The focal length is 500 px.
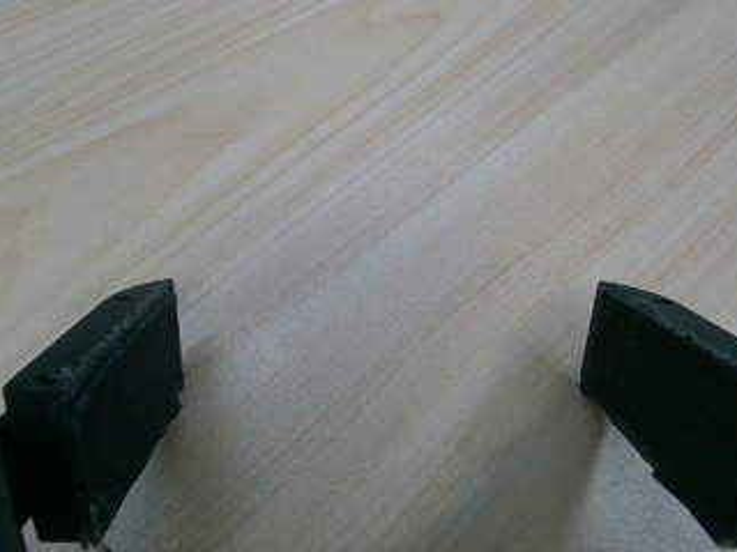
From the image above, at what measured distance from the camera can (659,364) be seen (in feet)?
0.264

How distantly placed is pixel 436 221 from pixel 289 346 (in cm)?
5.1

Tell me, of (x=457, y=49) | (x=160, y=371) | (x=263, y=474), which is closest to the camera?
(x=160, y=371)

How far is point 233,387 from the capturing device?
112 mm

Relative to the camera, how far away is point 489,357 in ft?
0.387

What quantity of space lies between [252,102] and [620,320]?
0.382 feet

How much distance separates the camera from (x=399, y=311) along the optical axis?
0.400 ft

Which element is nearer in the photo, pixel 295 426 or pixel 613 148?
pixel 295 426

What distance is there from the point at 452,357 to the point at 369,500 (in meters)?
0.036

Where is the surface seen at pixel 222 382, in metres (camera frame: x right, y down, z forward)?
(-0.034, 0.025, 0.113)

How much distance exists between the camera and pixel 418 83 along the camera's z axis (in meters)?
0.155

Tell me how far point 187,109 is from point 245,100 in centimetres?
1.7

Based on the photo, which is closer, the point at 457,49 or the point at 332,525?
the point at 332,525

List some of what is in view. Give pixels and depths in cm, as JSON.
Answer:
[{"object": "desk", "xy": [369, 150], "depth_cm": 14.3}]

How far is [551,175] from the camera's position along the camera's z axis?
14.2cm

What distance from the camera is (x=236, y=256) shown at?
0.127 metres

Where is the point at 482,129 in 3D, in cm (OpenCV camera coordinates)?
(3.3, -4.3, 14.8)

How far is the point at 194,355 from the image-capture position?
115 millimetres
